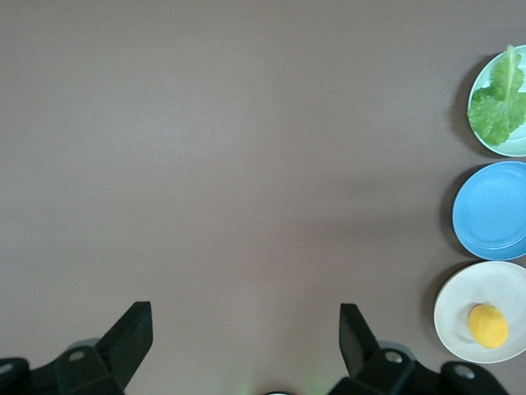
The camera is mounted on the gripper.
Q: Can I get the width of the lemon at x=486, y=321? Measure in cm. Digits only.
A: 6.7
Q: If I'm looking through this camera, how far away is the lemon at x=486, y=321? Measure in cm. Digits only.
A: 63.1
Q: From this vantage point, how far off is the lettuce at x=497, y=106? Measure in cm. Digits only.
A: 58.6
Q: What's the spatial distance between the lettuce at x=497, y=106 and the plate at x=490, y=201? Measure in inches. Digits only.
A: 7.2
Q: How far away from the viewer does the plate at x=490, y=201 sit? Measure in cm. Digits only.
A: 63.2
